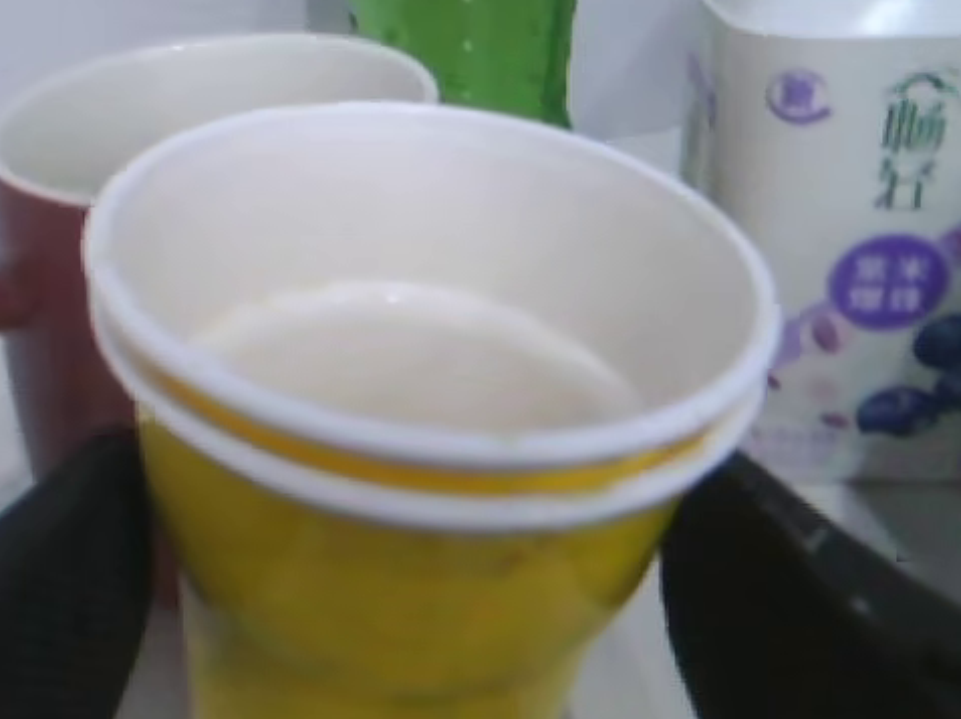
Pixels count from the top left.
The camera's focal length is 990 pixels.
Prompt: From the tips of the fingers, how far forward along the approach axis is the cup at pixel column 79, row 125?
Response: Roughly 78 mm ahead of the tips.

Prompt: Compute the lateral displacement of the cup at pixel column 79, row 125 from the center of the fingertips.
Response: 59 mm to the left, approximately.

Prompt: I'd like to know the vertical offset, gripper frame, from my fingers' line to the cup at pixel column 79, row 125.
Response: 26 mm up in the tool frame.

